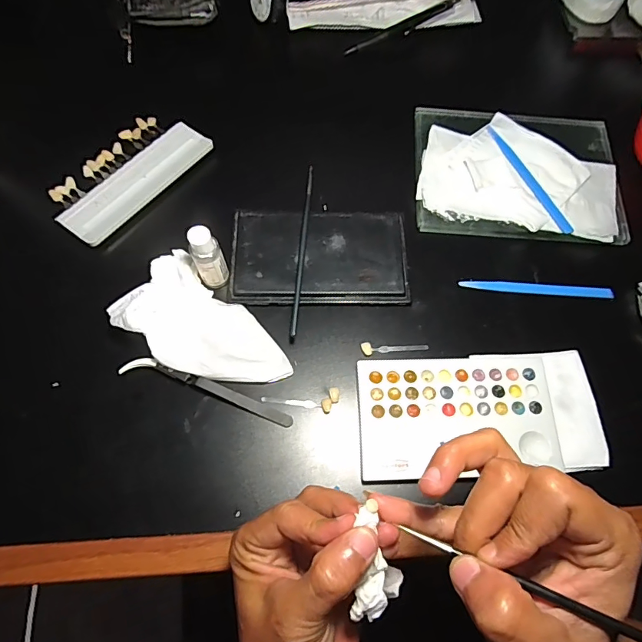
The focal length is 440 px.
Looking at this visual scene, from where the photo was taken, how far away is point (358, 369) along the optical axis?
0.346 meters

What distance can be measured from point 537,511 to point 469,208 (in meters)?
0.304

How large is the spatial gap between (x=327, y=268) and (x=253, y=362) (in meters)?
0.102

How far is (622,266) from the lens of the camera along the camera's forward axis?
1.275ft

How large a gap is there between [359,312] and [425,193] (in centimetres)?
13.5

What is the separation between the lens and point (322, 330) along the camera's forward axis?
14.64 inches

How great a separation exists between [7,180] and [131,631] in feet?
3.157

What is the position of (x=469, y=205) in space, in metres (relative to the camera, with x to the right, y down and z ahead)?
(0.138, -0.106, 0.408)

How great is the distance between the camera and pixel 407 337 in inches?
14.46

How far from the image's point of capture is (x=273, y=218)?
402 mm

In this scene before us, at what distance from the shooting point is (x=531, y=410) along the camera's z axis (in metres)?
0.328

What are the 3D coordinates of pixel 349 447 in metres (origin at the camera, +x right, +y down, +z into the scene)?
(0.022, 0.096, 0.324)

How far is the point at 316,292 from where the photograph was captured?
0.374 meters

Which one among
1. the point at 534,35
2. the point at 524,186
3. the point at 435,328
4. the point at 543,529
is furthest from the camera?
the point at 534,35

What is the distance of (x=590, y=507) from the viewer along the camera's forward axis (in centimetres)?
16.6

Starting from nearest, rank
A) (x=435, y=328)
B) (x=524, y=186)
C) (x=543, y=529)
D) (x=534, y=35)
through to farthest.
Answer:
(x=543, y=529) < (x=435, y=328) < (x=524, y=186) < (x=534, y=35)

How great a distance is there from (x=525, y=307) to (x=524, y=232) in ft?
0.252

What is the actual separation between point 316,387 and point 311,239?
13.0 cm

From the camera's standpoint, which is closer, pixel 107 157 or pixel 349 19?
pixel 107 157

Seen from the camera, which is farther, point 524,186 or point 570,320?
point 570,320

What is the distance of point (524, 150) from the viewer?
42.8 cm

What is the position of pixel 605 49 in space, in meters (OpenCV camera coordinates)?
(0.352, -0.333, 0.548)

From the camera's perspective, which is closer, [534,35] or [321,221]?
[321,221]
